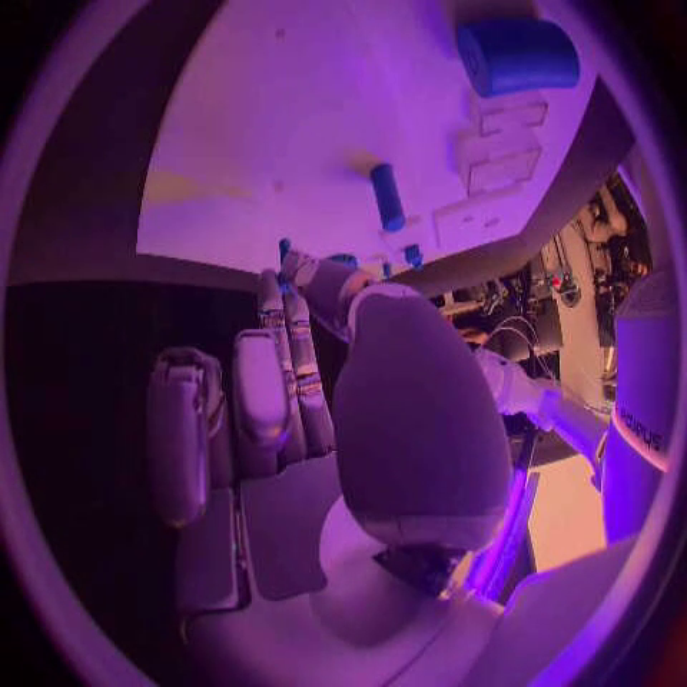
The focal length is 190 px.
The distance from the camera to the spot at x=196, y=268 is 8 inches.
Comparing the spot at x=421, y=234 and the spot at x=358, y=142, the more distant object is the spot at x=421, y=234.
Between the spot at x=415, y=175 and the spot at x=238, y=309, the object deeper in the scene is the spot at x=238, y=309.
Taking depth into account, the spot at x=421, y=234 and the spot at x=378, y=176 are 5 inches apart.
Going straight from the spot at x=358, y=142 to the spot at x=249, y=178 covers 3 inches.
The estimated distance from the spot at x=196, y=268 to the spot at x=415, y=175 is 10 inches.
